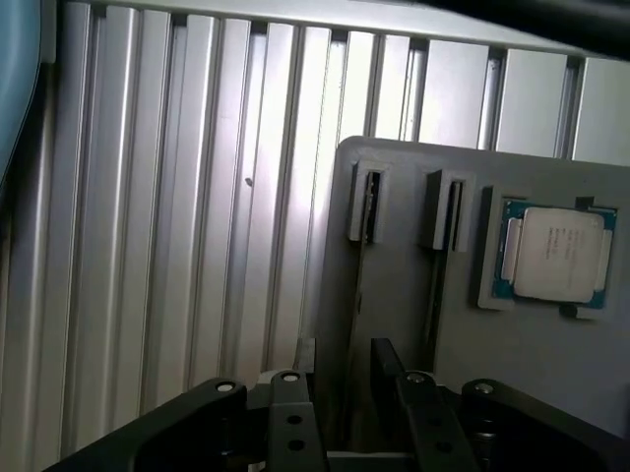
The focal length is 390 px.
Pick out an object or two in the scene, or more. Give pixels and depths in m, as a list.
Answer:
- grey holder [552, 394]: 0.193 m
- desk [148, 247]: 0.198 m

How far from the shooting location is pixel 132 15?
0.191 metres

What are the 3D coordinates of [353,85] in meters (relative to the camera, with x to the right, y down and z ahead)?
(0.020, -0.078, 0.194)

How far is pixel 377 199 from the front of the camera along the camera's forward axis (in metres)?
0.166

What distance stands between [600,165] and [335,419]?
0.597 feet

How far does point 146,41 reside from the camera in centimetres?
19.2

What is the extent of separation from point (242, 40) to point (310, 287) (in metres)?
0.129

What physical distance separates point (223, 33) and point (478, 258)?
0.168 metres

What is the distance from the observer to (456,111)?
0.194 metres

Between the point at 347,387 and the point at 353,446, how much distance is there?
3.1cm

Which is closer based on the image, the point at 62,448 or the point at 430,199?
the point at 430,199

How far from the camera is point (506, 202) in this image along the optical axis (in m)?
0.178

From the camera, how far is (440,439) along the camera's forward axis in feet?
0.255

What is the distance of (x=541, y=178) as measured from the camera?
0.188 meters

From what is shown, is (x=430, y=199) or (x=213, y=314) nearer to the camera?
(x=430, y=199)

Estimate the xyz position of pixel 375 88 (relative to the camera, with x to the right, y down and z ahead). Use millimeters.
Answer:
(31, -77, 195)

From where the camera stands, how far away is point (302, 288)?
0.656 ft
